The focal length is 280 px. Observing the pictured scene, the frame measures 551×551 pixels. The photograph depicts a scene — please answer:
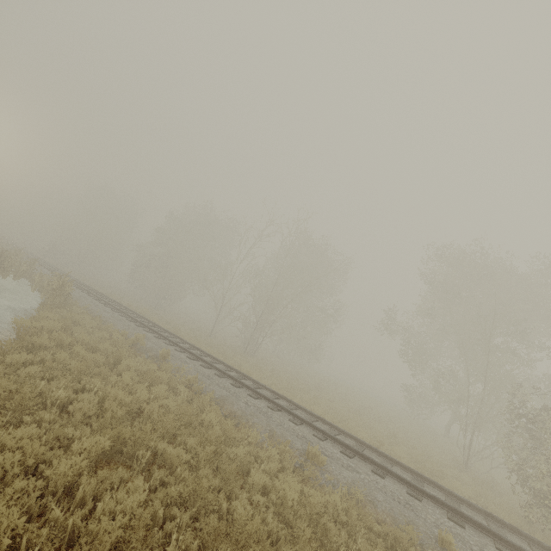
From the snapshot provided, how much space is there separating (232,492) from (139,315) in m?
16.4

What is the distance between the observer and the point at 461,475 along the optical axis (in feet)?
43.4

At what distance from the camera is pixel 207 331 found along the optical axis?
30.6 meters

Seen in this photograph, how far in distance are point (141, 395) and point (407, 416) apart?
93.0ft

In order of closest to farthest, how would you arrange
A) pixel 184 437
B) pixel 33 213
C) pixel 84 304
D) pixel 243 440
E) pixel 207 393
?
pixel 184 437 → pixel 243 440 → pixel 207 393 → pixel 84 304 → pixel 33 213

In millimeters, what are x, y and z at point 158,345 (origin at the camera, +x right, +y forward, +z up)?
(-5826, 13758, -3504)

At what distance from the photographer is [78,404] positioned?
19.2 ft

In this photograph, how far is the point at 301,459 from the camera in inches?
307

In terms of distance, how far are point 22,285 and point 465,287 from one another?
33.3 metres

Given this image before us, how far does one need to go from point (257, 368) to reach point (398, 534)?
1440cm

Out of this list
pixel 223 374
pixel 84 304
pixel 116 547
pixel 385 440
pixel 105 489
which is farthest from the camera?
pixel 84 304

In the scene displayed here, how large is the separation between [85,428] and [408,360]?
77.4 ft

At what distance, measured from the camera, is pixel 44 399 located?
606 centimetres

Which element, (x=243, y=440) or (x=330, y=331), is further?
(x=330, y=331)

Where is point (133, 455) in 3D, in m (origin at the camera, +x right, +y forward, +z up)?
(-2.81, 5.47, -3.57)

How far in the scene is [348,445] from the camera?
29.8 ft

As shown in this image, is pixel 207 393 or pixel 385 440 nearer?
pixel 207 393

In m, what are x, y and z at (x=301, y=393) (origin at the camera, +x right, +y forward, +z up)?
(1.66, 17.41, -7.48)

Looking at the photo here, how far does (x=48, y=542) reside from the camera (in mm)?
3102

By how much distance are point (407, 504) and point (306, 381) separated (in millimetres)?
16851

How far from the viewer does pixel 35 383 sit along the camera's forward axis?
256 inches

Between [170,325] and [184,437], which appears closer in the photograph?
[184,437]
